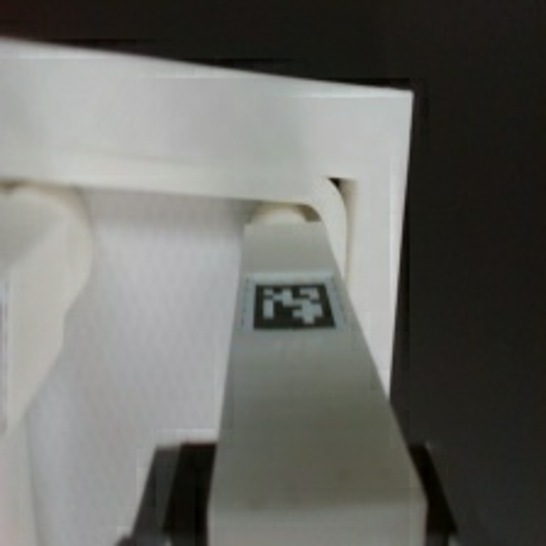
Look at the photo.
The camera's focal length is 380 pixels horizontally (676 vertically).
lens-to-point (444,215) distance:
18.6cm
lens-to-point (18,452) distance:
18.4cm
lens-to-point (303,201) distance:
15.1cm
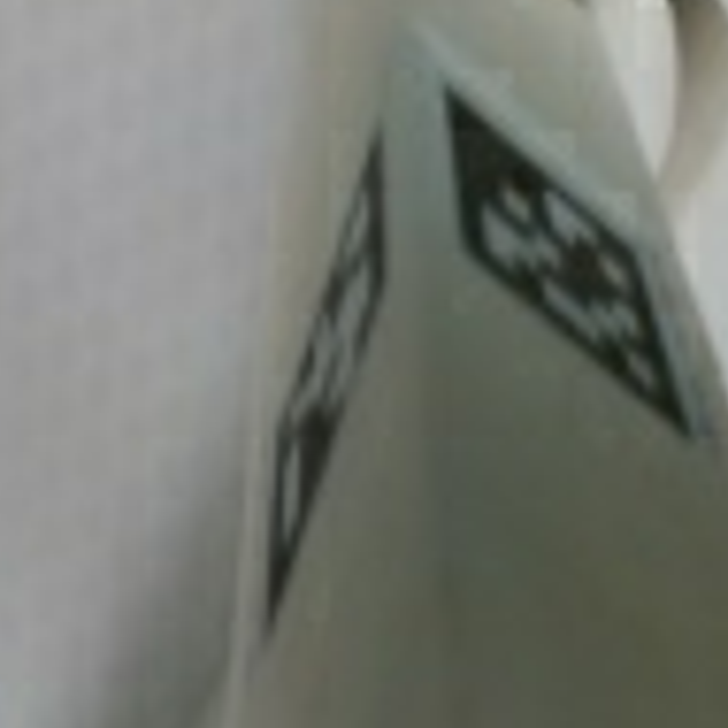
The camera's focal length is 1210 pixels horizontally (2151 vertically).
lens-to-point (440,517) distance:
6.2cm
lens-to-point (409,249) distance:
8.0cm
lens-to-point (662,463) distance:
8.1cm
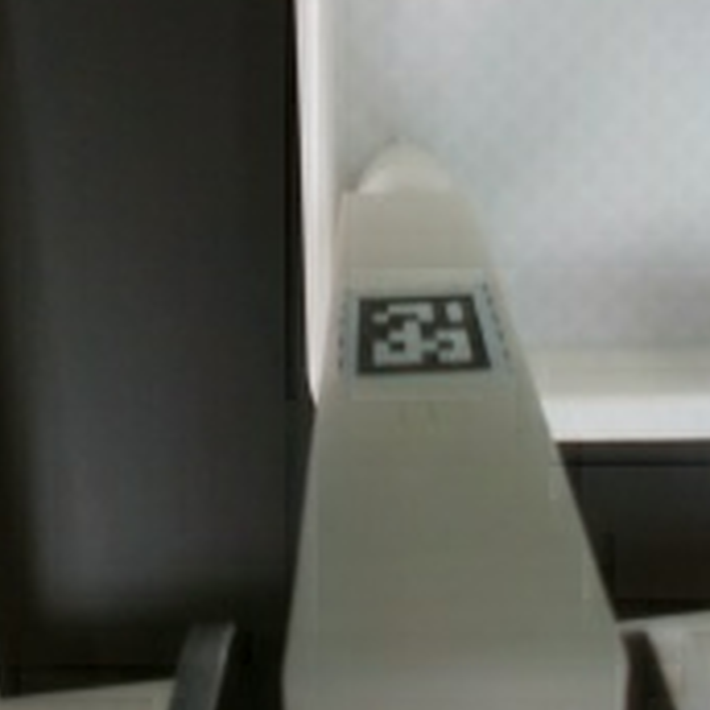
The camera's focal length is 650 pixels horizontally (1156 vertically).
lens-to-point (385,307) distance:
11.1cm
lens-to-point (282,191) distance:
19.0cm
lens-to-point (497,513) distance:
7.9cm
